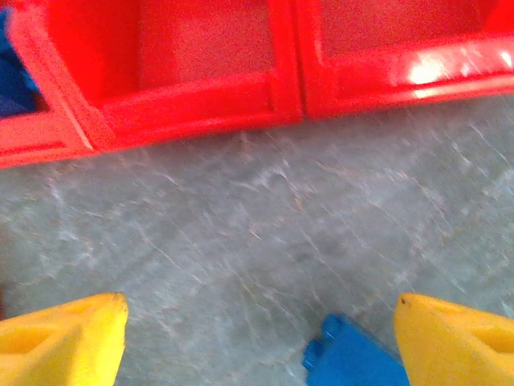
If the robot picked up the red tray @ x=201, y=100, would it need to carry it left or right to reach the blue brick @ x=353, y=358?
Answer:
right
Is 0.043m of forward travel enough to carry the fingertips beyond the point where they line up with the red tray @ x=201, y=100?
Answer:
No.
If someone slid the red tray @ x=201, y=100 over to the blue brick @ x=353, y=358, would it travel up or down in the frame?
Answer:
down
